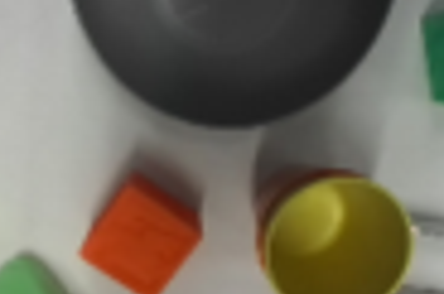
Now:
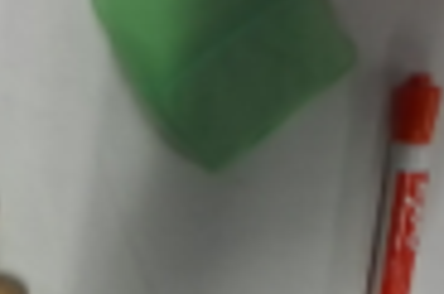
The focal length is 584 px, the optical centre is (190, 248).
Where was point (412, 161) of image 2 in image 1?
out of view
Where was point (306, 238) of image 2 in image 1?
out of view
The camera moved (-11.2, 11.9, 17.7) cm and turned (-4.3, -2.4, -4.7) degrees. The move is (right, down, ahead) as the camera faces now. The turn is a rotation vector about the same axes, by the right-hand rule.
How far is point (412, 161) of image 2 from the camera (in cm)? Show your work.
In image 1: out of view, so can't triangulate
Depth ≈ 26.3 cm
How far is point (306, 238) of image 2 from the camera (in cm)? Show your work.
In image 1: out of view, so can't triangulate
Depth ≈ 29.0 cm
